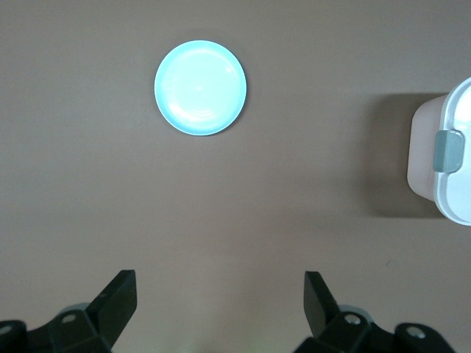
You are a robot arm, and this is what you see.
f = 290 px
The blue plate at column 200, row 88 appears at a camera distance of 58.2 cm.
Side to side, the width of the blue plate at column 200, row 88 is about 18.5 cm.
